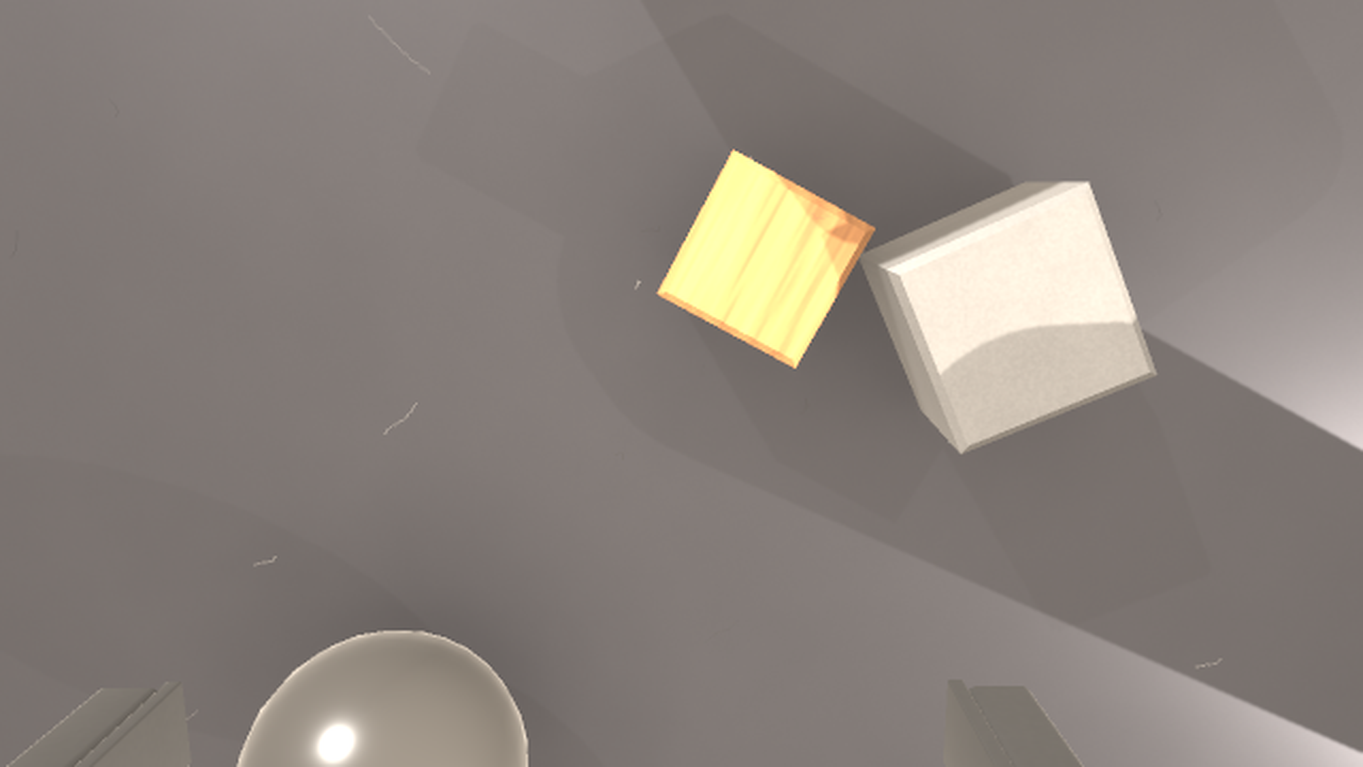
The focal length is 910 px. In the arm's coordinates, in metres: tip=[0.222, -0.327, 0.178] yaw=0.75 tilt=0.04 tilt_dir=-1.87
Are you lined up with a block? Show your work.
Block: pixel (765, 258)
Going straight down, the gripper lands at: (640, 461)
Error right in the image: about 0.025 m
Error up in the image: about 0.046 m
Image right, in the arm's axes = (cos(yaw), sin(yaw)) = (cos(0.75), sin(0.75)) = (0.732, 0.682)
Image up, in the arm's axes = (-sin(yaw), cos(yaw)) = (-0.682, 0.732)
Move = error right * image right + error up * image up = 0.025 * (0.732, 0.682) + 0.046 * (-0.682, 0.732) = (-0.013, 0.051) m
New position = tip + move = (0.222, -0.327) + (-0.013, 0.051) = (0.209, -0.276) m
Length of the move = sqrt((-0.013)^2 + 0.051^2) = 0.053 m
Lined up (within 0.02 m)? 0.053 >= 0.02, so no
